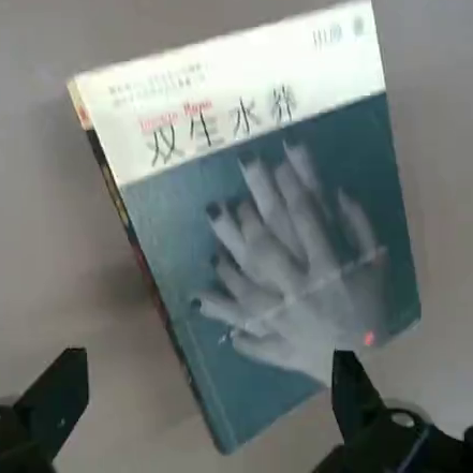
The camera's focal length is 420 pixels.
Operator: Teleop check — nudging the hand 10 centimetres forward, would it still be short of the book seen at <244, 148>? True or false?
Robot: false
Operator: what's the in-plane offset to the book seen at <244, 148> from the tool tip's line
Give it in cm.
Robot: right by 1.2; up by 8.0
